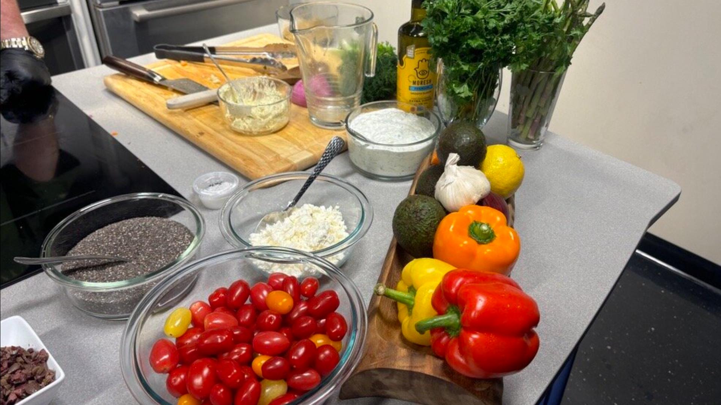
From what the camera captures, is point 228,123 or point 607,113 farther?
point 607,113

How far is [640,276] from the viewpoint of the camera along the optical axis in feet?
6.46

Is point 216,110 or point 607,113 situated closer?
point 216,110

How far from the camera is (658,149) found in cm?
183

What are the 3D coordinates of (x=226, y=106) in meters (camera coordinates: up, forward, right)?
(0.23, 1.20, -0.32)

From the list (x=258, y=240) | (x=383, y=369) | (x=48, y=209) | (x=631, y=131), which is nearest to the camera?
(x=383, y=369)

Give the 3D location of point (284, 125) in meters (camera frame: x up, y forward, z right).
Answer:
(0.19, 1.26, -0.19)

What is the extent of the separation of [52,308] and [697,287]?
211cm

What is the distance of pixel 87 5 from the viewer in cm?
241

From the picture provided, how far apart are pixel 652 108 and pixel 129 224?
1740 millimetres

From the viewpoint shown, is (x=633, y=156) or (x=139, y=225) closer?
(x=139, y=225)

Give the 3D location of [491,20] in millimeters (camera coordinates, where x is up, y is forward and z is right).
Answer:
(327, 909, 236)

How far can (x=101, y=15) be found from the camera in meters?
2.38

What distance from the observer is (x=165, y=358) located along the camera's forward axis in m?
0.60

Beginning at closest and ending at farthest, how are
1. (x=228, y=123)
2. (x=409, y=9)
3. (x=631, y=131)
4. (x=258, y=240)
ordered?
(x=258, y=240) < (x=228, y=123) < (x=631, y=131) < (x=409, y=9)

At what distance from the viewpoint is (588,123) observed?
1.97 m

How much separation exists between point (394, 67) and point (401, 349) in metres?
0.89

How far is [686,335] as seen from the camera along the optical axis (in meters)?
1.73

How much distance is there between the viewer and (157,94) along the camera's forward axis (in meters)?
1.38

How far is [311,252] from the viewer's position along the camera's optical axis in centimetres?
77

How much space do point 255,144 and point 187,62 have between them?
57cm

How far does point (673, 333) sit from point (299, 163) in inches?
57.6

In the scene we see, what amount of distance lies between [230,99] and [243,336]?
79 centimetres
